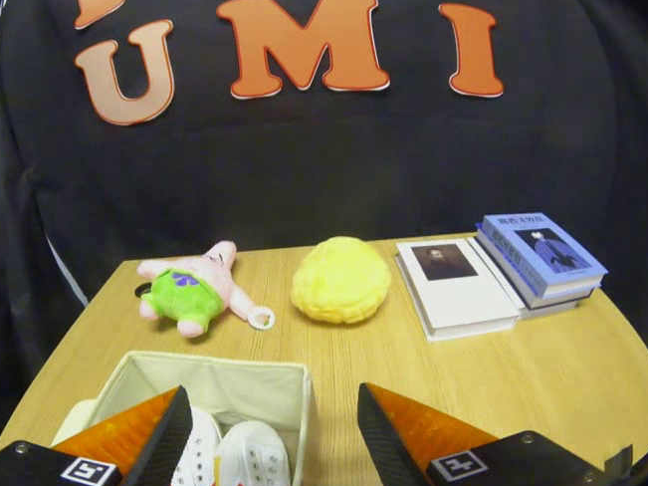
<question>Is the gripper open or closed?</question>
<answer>It is open.</answer>
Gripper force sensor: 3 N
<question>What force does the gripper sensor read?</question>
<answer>The gripper force sensor reads 3 N.</answer>
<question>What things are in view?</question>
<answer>Plush toys, books, a bin with white shoes, a table, orange letters, a dark cloth and gripper fingers.</answer>
<question>How far is the pale wooden worktop at (x=503, y=374) from me, looking through this camera (millimetres)? Just the number.</question>
<answer>382</answer>
<question>Which is farther from the spot the photo was taken from, the point at (x=214, y=173) or the point at (x=147, y=321)?</question>
<answer>point at (x=214, y=173)</answer>
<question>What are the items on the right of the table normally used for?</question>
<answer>Reading.</answer>
